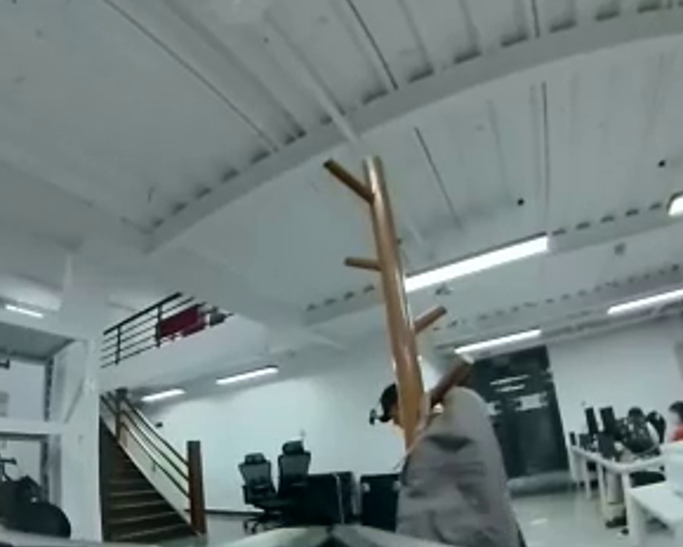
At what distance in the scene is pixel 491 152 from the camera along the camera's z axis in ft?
7.057

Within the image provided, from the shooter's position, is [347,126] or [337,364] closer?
[347,126]

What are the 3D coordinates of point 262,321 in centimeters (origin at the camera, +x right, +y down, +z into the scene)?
(-77.7, 46.3, 342.1)

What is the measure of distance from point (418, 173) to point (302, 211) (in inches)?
32.33

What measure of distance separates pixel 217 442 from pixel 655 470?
5.522 meters

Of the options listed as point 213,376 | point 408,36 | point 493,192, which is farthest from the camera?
point 213,376

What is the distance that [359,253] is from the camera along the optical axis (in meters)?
3.108

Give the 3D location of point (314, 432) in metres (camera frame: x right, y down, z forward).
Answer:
(-0.365, 2.126, 4.434)

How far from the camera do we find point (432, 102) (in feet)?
5.185

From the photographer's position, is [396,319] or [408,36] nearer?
[396,319]

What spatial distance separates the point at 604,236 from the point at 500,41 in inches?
86.85

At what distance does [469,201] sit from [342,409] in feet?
10.194

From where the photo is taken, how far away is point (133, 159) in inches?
72.86

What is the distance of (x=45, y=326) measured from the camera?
48.88 inches

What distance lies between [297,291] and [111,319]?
4.061 meters

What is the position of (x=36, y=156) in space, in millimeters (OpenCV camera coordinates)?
(-1684, -732, 1639)

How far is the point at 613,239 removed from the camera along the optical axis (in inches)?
109.96

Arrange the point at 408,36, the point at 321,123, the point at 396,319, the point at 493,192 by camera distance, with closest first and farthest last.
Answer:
the point at 396,319, the point at 408,36, the point at 321,123, the point at 493,192

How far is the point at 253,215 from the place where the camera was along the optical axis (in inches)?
97.73

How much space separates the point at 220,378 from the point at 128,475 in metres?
1.927

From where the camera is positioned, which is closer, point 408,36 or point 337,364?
point 408,36

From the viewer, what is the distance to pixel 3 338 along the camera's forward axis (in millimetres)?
1233

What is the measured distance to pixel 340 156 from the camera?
183.0 cm
